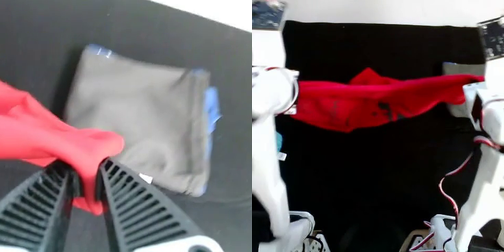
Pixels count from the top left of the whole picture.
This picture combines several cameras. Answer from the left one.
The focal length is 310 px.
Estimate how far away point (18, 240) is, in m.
0.084
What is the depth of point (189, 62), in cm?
46.6
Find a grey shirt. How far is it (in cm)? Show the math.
Location: (138, 123)
Edges: (67, 103), (211, 136)
Size in the image = sqrt((211 - 67)^2 + (136 - 103)^2) = 148 px
Real size: about 18.3 cm
Depth = focal length * real size / size in the image = 310 * 18.3 / 148 = 38.3 cm
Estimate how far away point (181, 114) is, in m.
0.391
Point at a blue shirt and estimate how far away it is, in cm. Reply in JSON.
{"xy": [212, 105], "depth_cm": 42.6}
